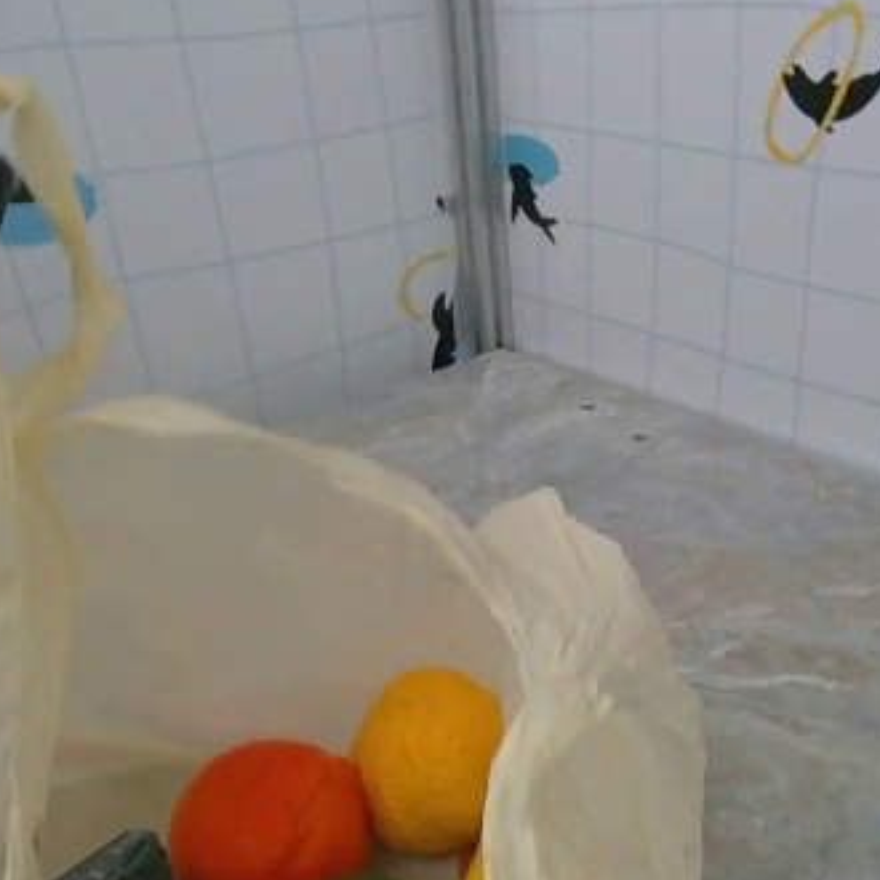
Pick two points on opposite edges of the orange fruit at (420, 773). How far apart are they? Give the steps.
Actual size ≈ 7.3 cm
Edges: (402, 852), (444, 670)
Apparent size = √((444 - 402)² + (852 - 670)²) = 187 px
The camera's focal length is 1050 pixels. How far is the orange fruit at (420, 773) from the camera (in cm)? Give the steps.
Distance from the camera = focal length × actual size / apparent size = 1050 × 7.3 / 187 = 41.0 cm
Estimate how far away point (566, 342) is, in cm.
95.0
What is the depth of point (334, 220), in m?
0.872
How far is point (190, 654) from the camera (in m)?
0.364
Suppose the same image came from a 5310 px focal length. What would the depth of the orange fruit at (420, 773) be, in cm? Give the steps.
Distance from the camera = focal length × actual size / apparent size = 5310 × 7.3 / 187 = 207.3 cm
